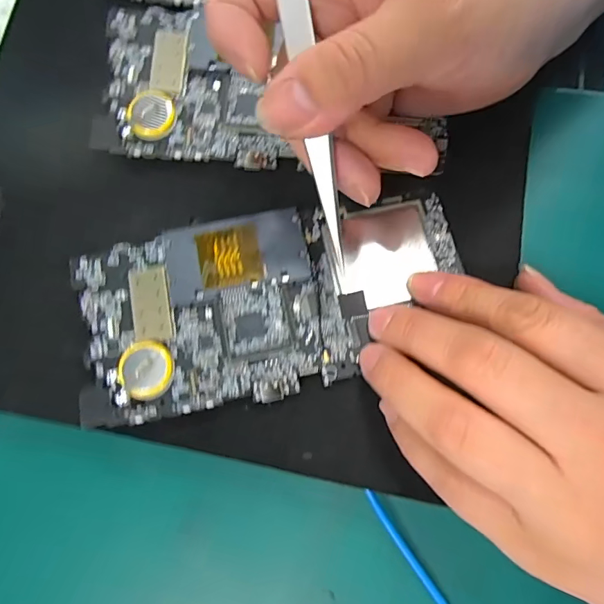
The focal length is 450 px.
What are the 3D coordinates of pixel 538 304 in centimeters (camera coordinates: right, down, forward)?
(7.6, 0.1, 14.3)

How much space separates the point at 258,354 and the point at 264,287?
0.090 ft

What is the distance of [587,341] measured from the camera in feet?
0.43

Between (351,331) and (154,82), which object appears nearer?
(351,331)

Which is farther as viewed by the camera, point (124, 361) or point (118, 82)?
point (118, 82)

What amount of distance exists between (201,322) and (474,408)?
0.10 metres

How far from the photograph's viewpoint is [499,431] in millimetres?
126

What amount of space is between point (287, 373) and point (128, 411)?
6.1cm

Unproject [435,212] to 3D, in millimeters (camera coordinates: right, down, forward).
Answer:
(58, -38, 192)

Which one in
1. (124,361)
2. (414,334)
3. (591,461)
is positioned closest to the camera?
(591,461)

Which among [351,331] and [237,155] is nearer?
[351,331]

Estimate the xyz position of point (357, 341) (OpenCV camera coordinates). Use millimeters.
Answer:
(22, 16, 176)

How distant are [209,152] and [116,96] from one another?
50 millimetres

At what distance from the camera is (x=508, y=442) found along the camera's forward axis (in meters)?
0.12

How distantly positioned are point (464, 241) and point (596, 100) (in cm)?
10.3

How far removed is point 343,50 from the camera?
12.6 cm

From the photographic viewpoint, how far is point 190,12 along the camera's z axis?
20.8cm

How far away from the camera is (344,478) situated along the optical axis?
0.17 metres

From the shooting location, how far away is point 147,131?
7.75 inches

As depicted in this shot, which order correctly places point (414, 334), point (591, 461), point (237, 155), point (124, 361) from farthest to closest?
point (237, 155) > point (124, 361) > point (414, 334) > point (591, 461)

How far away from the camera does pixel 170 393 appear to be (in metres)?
0.17

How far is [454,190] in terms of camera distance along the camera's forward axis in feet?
0.65

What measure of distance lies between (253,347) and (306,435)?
39 millimetres
